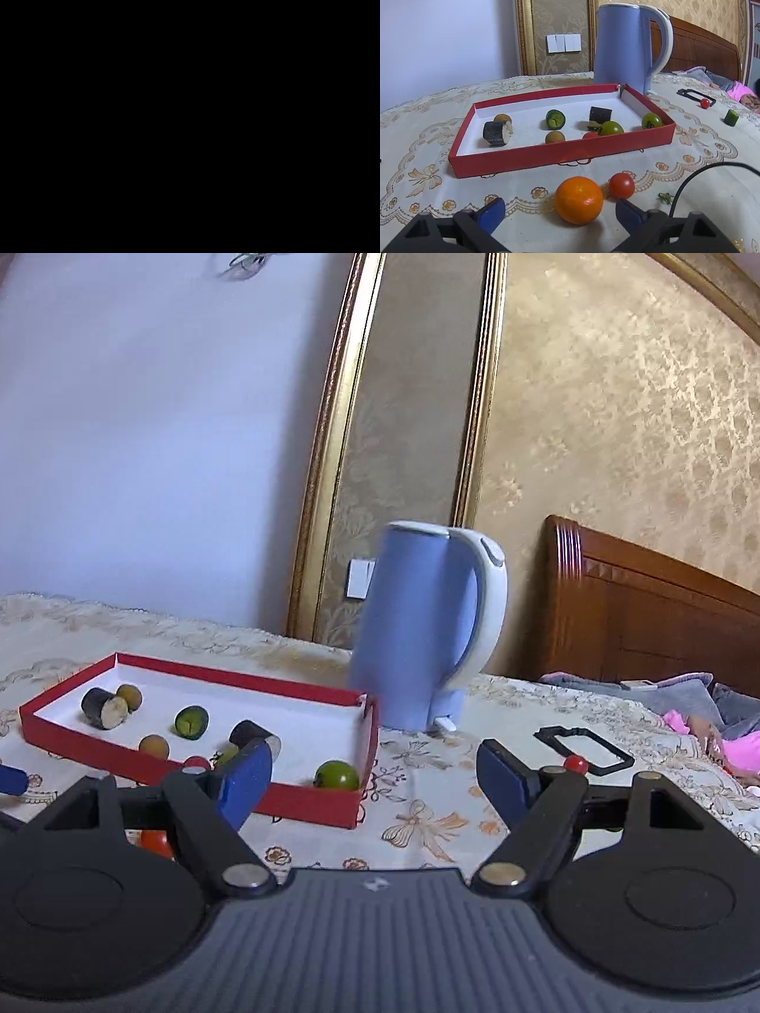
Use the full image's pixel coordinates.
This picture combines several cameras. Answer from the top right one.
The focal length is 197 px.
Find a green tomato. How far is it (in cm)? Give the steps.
Pixel: (612, 128)
Endpoints: (598, 129), (621, 126)
Apparent span = sqrt((621 - 598)^2 + (129 - 126)^2) = 23 px
Real span: about 3.2 cm
Distance = focal length * real span / apparent span = 197 * 3.2 / 23 = 27.4 cm
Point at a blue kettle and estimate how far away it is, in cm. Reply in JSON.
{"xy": [622, 44], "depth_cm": 37.2}
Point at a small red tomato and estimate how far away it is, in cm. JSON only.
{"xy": [621, 185], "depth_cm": 18.5}
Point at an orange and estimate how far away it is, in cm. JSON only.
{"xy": [579, 200], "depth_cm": 15.8}
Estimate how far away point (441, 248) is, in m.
0.058
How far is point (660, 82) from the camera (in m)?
0.567
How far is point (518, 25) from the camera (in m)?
0.728
